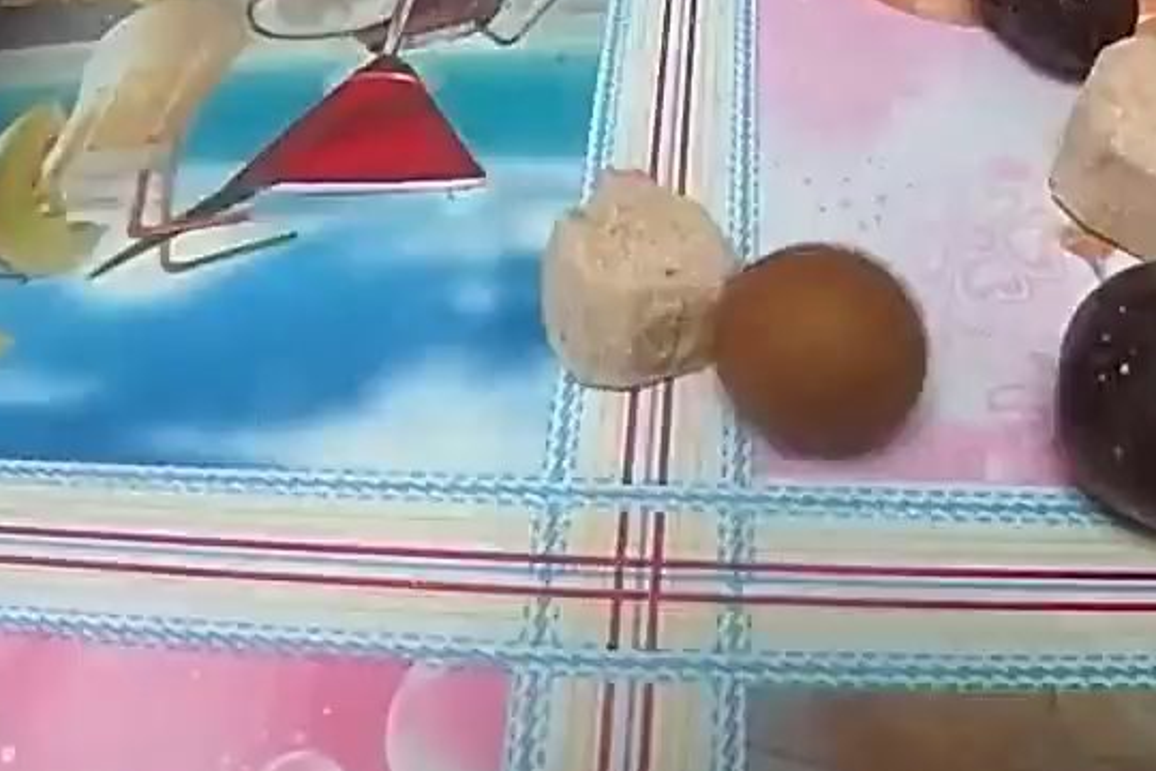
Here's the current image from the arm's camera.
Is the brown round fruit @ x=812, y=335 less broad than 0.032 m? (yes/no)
Yes
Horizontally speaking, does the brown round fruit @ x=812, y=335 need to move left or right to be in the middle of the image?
left
